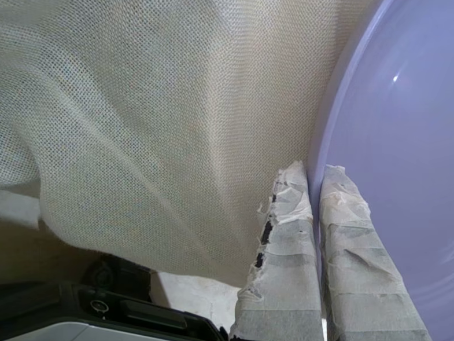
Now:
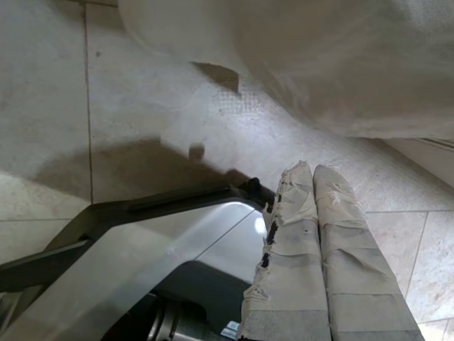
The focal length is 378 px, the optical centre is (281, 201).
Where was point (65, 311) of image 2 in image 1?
out of view
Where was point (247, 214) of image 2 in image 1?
[81, 330]
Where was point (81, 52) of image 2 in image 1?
out of view
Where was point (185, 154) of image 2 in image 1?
[34, 225]
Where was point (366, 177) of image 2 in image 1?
hidden
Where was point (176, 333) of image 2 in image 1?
out of view
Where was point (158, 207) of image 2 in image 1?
out of view
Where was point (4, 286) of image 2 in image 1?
out of view
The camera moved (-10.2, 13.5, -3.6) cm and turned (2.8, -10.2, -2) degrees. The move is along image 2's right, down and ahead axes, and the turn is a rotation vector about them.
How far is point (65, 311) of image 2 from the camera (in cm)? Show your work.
Same point in image 1: out of view, so can't triangulate
Depth ~ 42.2 cm
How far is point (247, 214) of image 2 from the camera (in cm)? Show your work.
Same point in image 1: (81, 330)
Lens distortion: small
Without the rotation = (81, 330) rotated by (-2.8, 10.2, 2) degrees = (154, 335)
Shift in y = 335 - 214 = 121 px
Pixels from centre = 335 - 201 = 134 px
Depth = (focal length * move down - pixels from centre * move ahead) / shift = (378 * 13.5 - 134 * (-3.6)) / 121 = (5103 - (-482.4)) / 121 = 5585.4 / 121 = 46.2 cm
